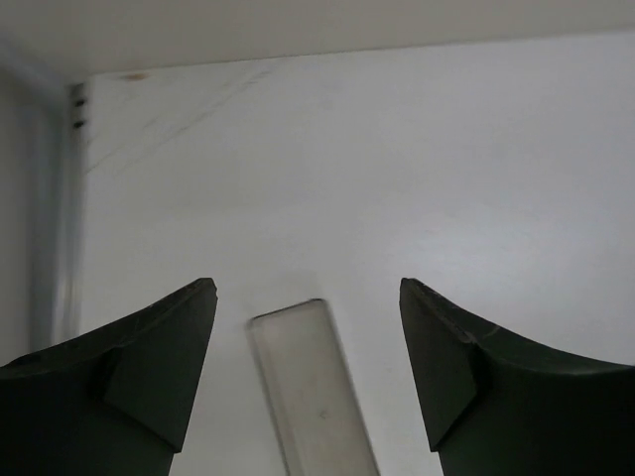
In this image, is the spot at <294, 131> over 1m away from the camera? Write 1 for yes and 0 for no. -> 0
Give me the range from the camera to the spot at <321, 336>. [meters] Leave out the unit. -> 0.413
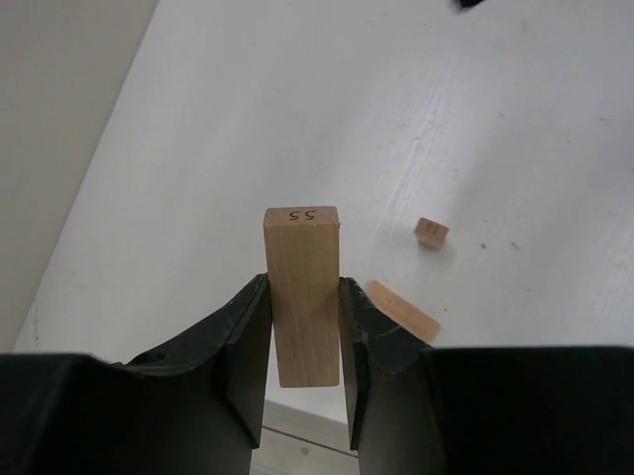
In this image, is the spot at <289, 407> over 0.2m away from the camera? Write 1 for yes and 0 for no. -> 1
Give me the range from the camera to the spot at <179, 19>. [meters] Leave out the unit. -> 0.489
